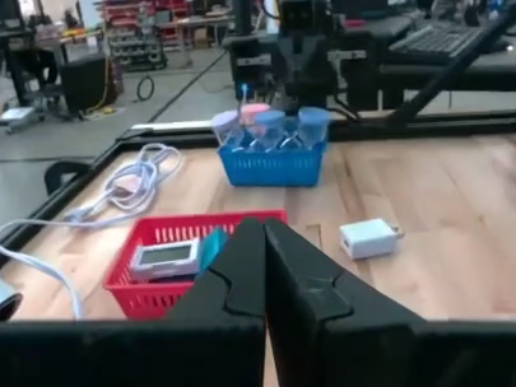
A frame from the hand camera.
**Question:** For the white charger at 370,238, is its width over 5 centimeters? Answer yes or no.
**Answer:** no

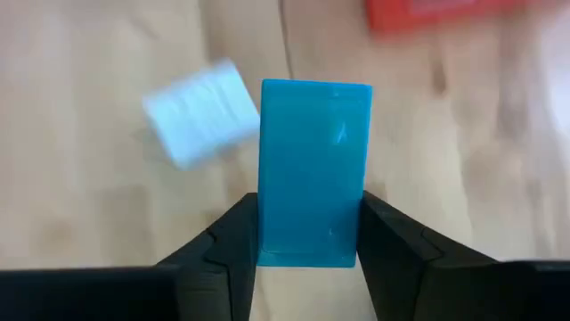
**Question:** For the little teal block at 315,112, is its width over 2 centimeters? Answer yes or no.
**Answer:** yes

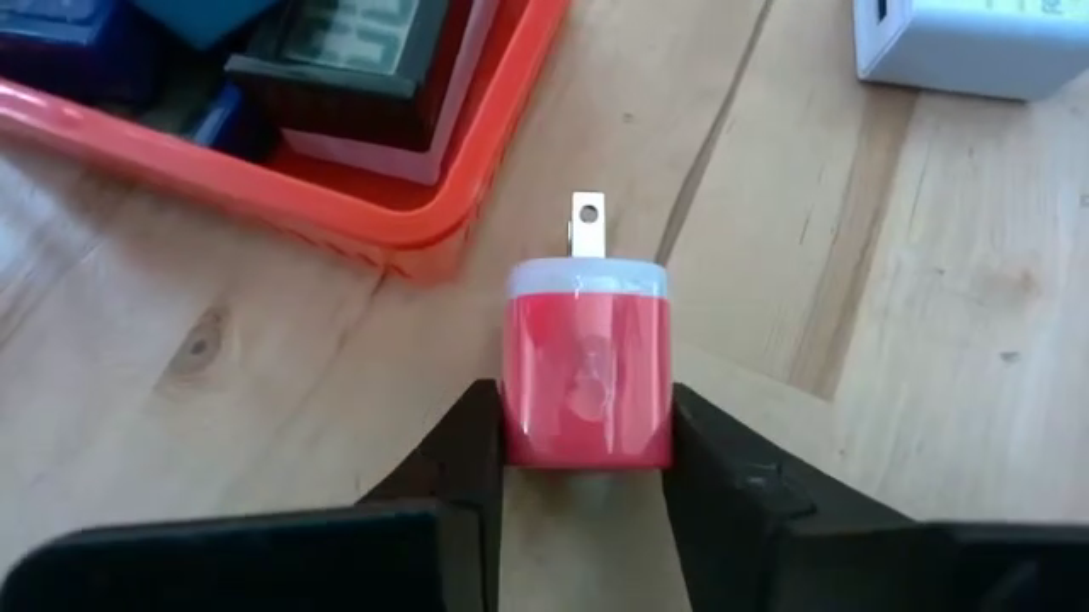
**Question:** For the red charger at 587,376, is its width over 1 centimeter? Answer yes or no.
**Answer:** yes

